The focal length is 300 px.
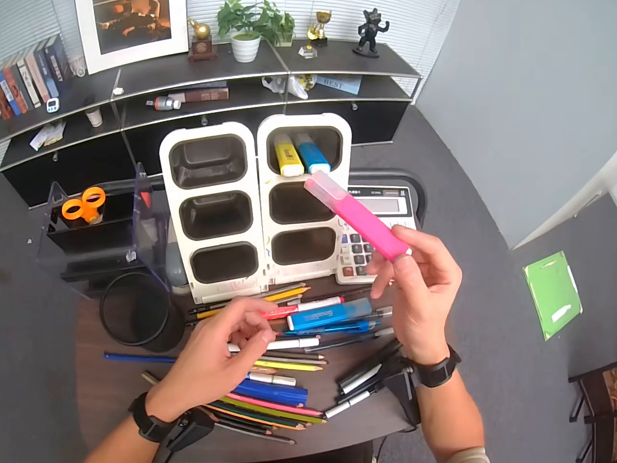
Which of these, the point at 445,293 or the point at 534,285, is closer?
the point at 445,293

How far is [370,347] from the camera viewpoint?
400mm

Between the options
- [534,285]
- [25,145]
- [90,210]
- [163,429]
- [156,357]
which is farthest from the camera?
[534,285]

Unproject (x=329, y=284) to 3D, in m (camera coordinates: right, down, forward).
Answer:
(0.032, 0.080, 0.440)

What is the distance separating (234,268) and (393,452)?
1039 mm

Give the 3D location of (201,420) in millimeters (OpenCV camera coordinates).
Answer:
(-118, 220, 273)

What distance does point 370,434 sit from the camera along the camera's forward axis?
34.1cm

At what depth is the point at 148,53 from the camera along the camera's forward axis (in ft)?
3.206

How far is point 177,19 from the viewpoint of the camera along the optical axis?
943 millimetres

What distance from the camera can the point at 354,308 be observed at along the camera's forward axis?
0.406 m

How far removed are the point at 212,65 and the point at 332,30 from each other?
655 mm

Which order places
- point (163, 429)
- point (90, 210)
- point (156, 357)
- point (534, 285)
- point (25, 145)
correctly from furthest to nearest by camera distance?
1. point (534, 285)
2. point (25, 145)
3. point (156, 357)
4. point (90, 210)
5. point (163, 429)

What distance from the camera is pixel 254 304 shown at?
322mm

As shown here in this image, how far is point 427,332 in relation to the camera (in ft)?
0.889

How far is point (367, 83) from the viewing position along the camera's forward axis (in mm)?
1407

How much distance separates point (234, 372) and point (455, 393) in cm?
27.2

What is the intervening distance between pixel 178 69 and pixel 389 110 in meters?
1.115

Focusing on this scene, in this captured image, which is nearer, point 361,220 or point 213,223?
point 361,220

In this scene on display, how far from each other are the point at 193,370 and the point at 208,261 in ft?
0.457

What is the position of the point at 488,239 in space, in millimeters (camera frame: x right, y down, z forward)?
(1084, 49, 1528)

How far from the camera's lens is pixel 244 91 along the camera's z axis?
1198 millimetres

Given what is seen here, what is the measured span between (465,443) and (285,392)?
0.915ft

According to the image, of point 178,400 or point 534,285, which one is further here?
point 534,285
